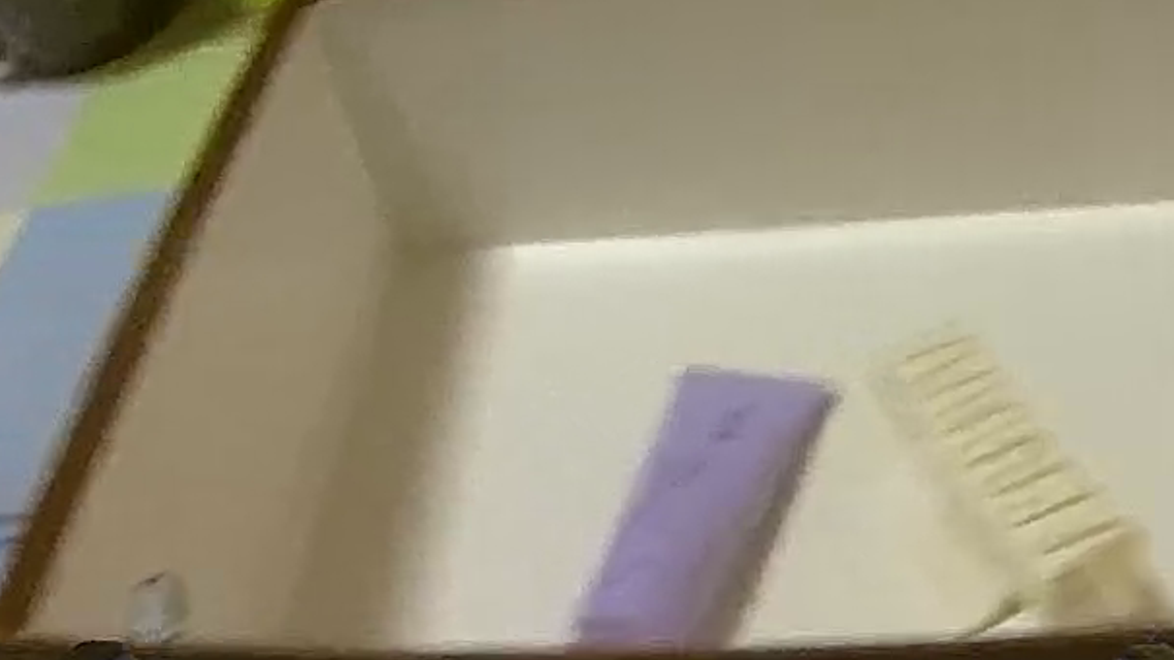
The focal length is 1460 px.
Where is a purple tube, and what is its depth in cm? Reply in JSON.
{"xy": [728, 451], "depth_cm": 38.7}
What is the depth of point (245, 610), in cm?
35.7
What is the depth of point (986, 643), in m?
0.215
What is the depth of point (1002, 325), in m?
0.424
